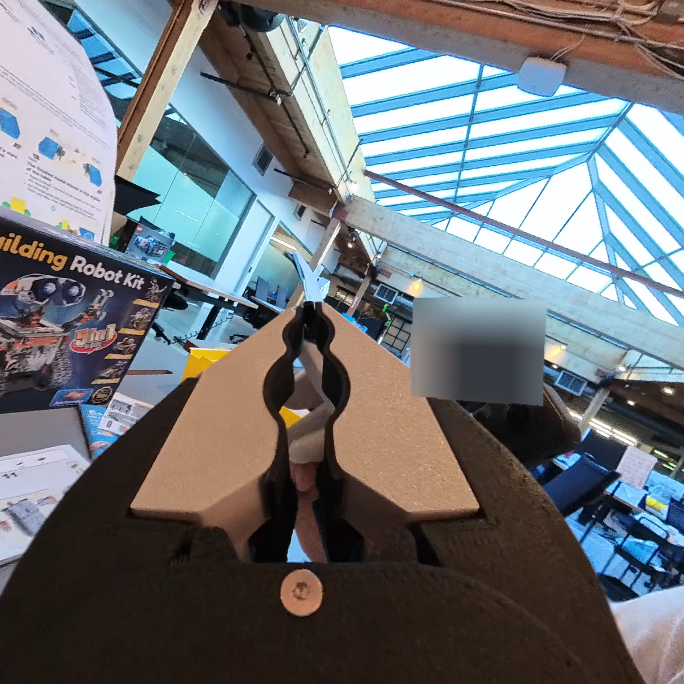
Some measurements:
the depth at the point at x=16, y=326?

35.8 centimetres.

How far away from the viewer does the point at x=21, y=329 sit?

36.4 centimetres.

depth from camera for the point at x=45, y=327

38.6 centimetres.

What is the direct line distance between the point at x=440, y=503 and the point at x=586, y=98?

594.7 centimetres.

